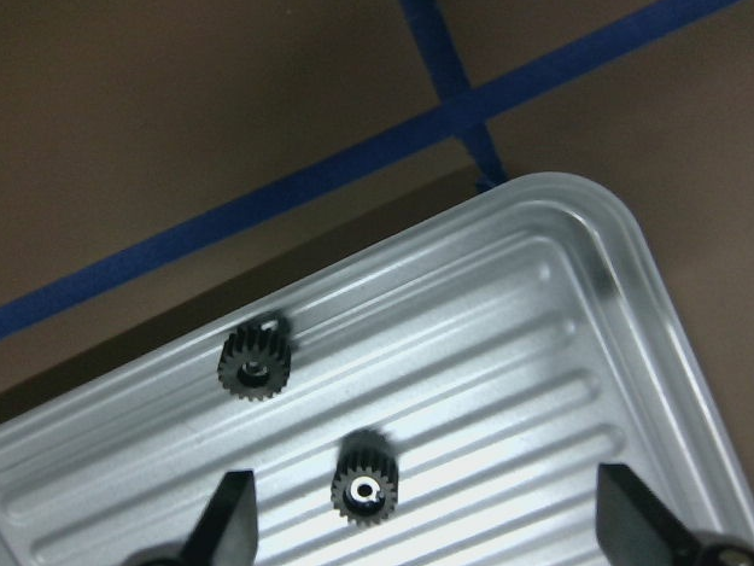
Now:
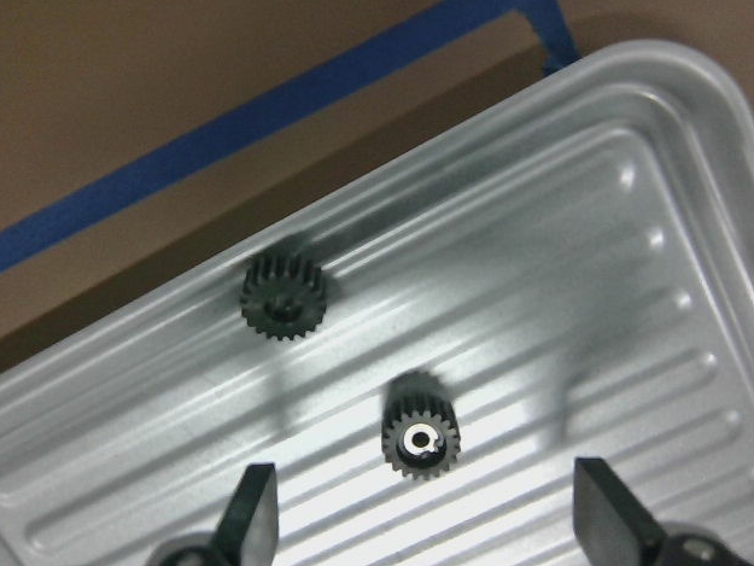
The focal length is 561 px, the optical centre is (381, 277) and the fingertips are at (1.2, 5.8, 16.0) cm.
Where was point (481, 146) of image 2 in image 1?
[425, 245]
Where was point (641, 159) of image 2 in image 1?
[557, 262]
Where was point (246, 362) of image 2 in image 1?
[222, 414]
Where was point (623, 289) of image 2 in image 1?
[541, 368]
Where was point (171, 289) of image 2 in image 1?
[163, 352]
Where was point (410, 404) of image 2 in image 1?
[356, 460]
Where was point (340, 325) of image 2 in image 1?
[302, 387]
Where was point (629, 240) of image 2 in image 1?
[546, 328]
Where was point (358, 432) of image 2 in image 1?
[314, 479]
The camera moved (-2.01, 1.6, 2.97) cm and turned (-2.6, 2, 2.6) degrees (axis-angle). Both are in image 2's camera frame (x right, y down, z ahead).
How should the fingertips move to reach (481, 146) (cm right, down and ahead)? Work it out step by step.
In image 1: (425, 245)
Lens distortion: small
Corrected for the turn = (425, 245) rotated by (2.6, -2, -2.6) degrees = (403, 218)
Parallax in x = 403 − 481 = -78 px
Pixels from centre = 403 − 381 = 22 px
Depth = (focal length × move right − pixels from centre × move ahead) / parallax = (561 × (-2.01) − 22 × 2.97) / (-78) = (-1127.61 − 65.34) / (-78) = -1192.95 / (-78) = 15.3 cm
Right of the camera = (x − centre x) × depth / focal length = (481 − 381) × 15.3 / 561 = 2.7 cm
Down from the camera = (y − centre y) × depth / focal length = (146 − 277) × 15.3 / 561 = -3.6 cm
Offset = (right, down, depth) − fingertips = (2.7, -3.6, 15.3) − (1.2, 5.8, 16.0) = (1.5, -9.4, -0.7) cm
Between the fingers? no
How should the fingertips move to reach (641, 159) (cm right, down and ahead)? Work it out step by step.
In image 1: (557, 262)
Lens distortion: small
Corrected for the turn = (557, 262) rotated by (2.6, -2, -2.6) degrees = (535, 229)
Parallax in x = 535 − 641 = -106 px
Pixels from centre = 535 − 381 = 154 px
Depth = (focal length × move right − pixels from centre × move ahead) / parallax = (561 × (-2.01) − 154 × 2.97) / (-106) = (-1127.61 − 457.38) / (-106) = -1584.99 / (-106) = 15.0 cm
Right of the camera = (x − centre x) × depth / focal length = (641 − 381) × 15.0 / 561 = 7.0 cm
Down from the camera = (y − centre y) × depth / focal length = (159 − 277) × 15.0 / 561 = -3.2 cm
Offset = (right, down, depth) − fingertips = (7.0, -3.2, 15.0) − (1.2, 5.8, 16.0) = (5.8, -9.0, -1.0) cm
Between the fingers? no
